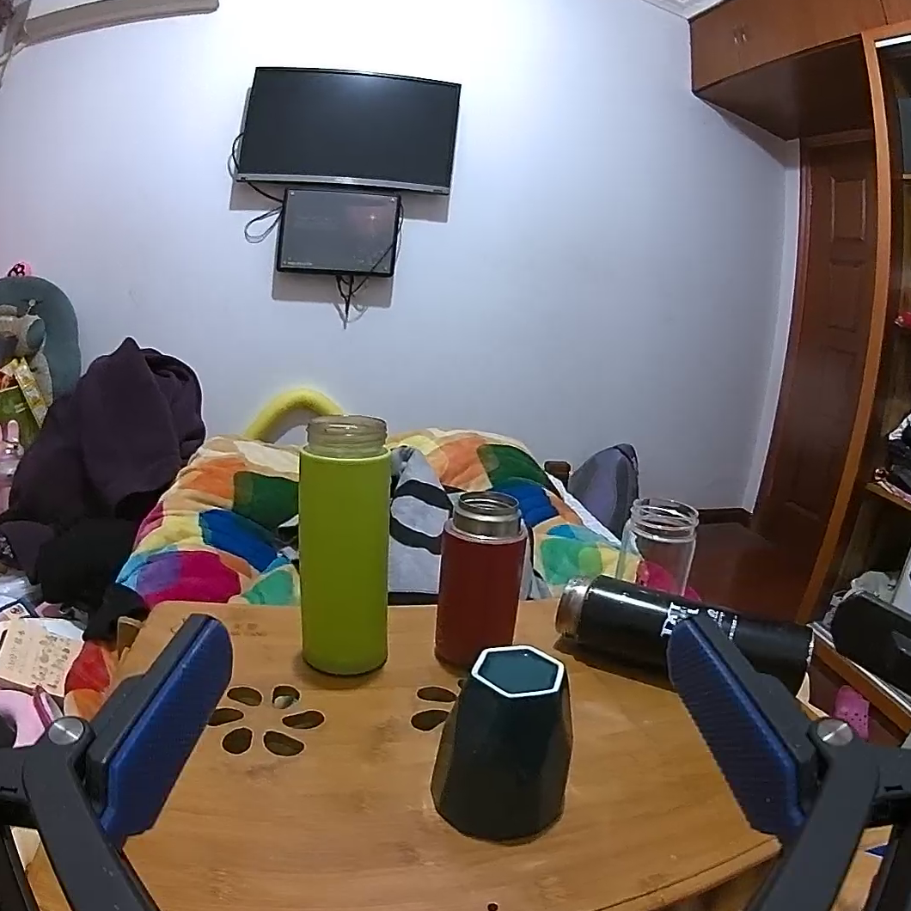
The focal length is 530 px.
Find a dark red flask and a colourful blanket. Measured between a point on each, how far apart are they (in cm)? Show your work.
Dark red flask: pixel (482, 579), depth ~ 36.4 cm
Colourful blanket: pixel (243, 516), depth ~ 83.5 cm
Offset in the image plane ~ 37.2 cm
Depth offset = 83.5 - 36.4 = 47.1 cm
Total distance = sqrt(offset in the image plane**2 + depth offset**2) = sqrt(37.2**2 + 47.1**2) = 60.0 cm
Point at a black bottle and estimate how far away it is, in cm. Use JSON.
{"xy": [633, 613], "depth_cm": 38.1}
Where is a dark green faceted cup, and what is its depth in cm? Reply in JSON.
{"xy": [503, 747], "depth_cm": 21.8}
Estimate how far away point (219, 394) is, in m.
1.755
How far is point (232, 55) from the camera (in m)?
1.349
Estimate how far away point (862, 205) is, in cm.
160.8
